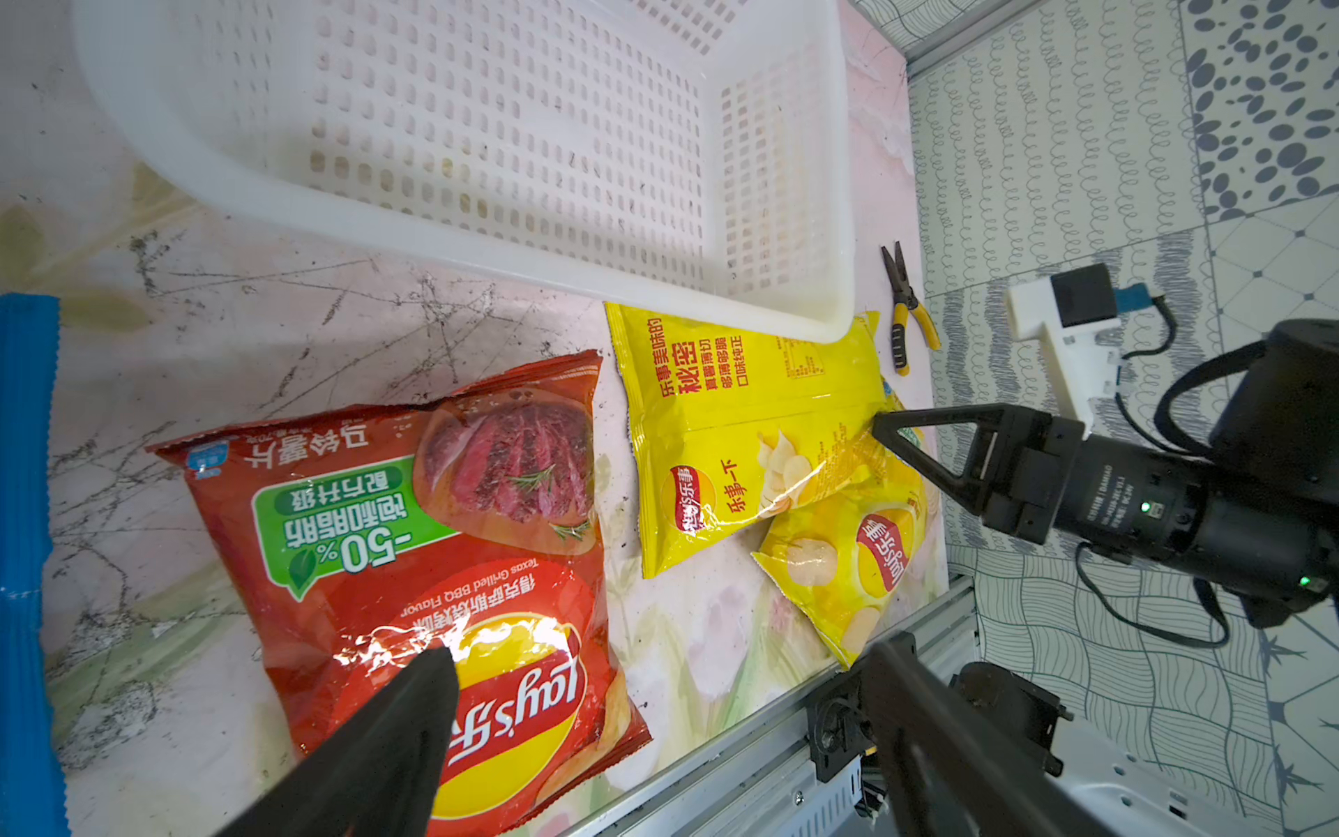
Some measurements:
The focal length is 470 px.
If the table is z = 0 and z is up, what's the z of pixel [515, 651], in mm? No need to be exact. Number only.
72
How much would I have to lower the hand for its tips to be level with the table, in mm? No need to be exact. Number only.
193
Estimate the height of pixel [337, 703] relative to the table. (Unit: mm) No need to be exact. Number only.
63
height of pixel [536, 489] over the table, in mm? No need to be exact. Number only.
70
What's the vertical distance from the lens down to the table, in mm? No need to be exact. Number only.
272
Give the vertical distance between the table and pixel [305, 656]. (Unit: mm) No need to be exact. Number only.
58
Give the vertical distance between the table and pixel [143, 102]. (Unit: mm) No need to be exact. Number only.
107
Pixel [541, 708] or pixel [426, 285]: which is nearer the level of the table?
pixel [426, 285]
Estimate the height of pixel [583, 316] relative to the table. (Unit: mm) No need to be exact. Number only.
0
